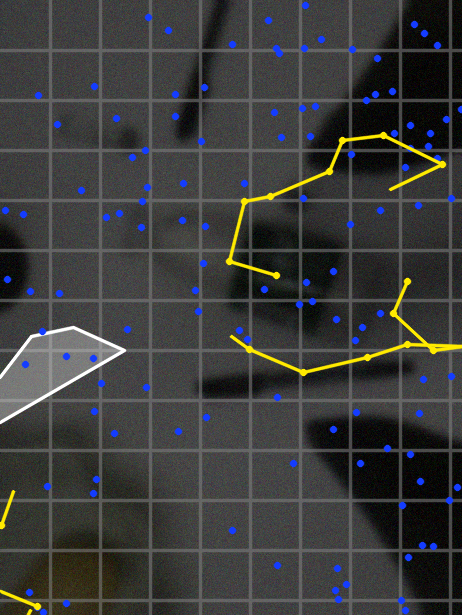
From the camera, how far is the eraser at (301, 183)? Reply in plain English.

The distance from the camera to the eraser at (301, 183) is 0.306m.

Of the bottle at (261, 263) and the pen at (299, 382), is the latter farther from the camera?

Yes

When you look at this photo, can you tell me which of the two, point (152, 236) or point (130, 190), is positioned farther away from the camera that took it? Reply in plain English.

Looking at point (152, 236) and point (130, 190), the one further back is point (130, 190).

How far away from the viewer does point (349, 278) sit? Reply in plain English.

Point (349, 278) has a depth from the camera of 0.259m.

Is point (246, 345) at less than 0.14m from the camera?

No

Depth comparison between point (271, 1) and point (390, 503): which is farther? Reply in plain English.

Checking point (271, 1) against point (390, 503), the farther from the camera turns out to be point (271, 1).

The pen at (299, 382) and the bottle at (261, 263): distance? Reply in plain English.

Between the pen at (299, 382) and the bottle at (261, 263), the distance is 0.089m.

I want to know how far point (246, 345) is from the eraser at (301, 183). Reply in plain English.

A string stretched from point (246, 345) to the eraser at (301, 183) would measure 0.113m.

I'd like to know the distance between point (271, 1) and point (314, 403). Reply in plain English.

Between point (271, 1) and point (314, 403), the distance is 0.271m.

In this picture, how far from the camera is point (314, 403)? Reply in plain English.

The z-distance from the camera to point (314, 403) is 0.311m.

